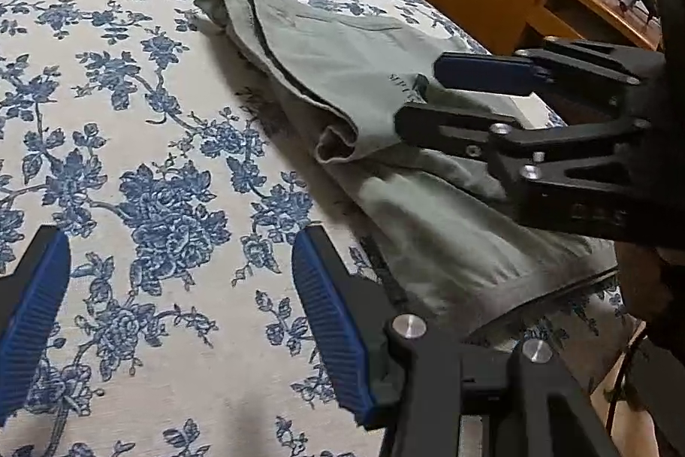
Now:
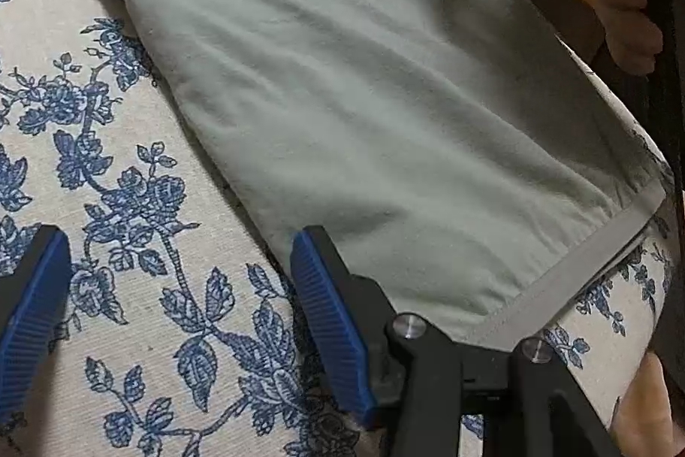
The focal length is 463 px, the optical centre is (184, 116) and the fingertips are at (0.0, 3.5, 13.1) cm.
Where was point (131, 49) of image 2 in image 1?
[272, 110]
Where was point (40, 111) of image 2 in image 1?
[215, 143]
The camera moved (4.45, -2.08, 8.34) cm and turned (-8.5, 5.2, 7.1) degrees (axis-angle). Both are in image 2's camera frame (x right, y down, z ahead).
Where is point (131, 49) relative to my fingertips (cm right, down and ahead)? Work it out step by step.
Same point in image 1: (272, 110)
Lens distortion: small
Corrected for the turn = (272, 110) rotated by (8.5, -5.2, -7.1) degrees = (224, 33)
Disparity in x = 224 − 131 = 93 px
Pixels from centre = 224 − 184 = 40 px
Depth = (focal length × move right − pixels from centre × move ahead) ÷ disparity = (463 × 4.45 − 40 × 8.34) ÷ 93 = (2060.35 − 333.6) ÷ 93 = 1726.75 ÷ 93 = 18.6 cm
Right of the camera = (x − centre x) × depth ÷ focal length = (131 − 184) × 18.6 ÷ 463 = -2.1 cm
Down from the camera = (y − centre y) × depth ÷ focal length = (49 − 116) × 18.6 ÷ 463 = -2.7 cm
From the fingertips = (right, down, depth) − fingertips = (-2.1, -2.7, 18.6) − (0.0, 3.5, 13.1) = (-2.1, -6.2, 5.5) cm
If I closed now, would that point be between the fingertips? no
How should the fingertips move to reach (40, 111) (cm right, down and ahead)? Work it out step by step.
Same point in image 1: (215, 143)
Lens distortion: small
Corrected for the turn = (215, 143) rotated by (8.5, -5.2, -7.1) degrees = (172, 73)
Disparity in x = 172 − 40 = 132 px
Pixels from centre = 172 − 184 = -12 px
Depth = (focal length × move right − pixels from centre × move ahead) ÷ disparity = (463 × 4.45 − (-12) × 8.34) ÷ 132 = (2060.35 − (-100.08)) ÷ 132 = 2160.43 ÷ 132 = 16.4 cm
Right of the camera = (x − centre x) × depth ÷ focal length = (40 − 184) × 16.4 ÷ 463 = -5.1 cm
Down from the camera = (y − centre y) × depth ÷ focal length = (111 − 116) × 16.4 ÷ 463 = -0.2 cm
From the fingertips = (right, down, depth) − fingertips = (-5.1, -0.2, 16.4) − (0.0, 3.5, 13.1) = (-5.1, -3.7, 3.3) cm
If I closed now, would that point be between the fingertips? no
